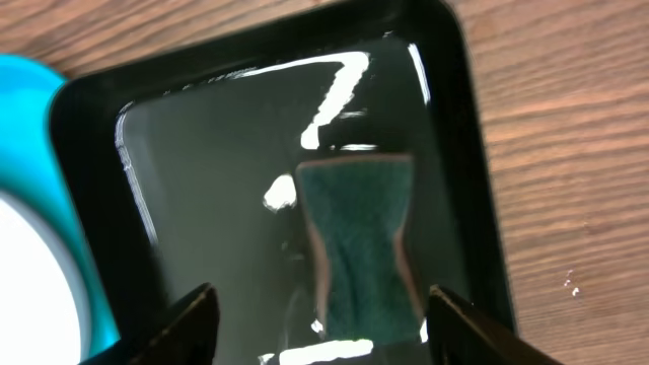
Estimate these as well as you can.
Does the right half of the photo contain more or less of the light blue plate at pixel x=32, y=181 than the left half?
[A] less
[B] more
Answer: A
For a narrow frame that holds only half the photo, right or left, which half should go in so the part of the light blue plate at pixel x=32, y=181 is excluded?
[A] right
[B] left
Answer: A
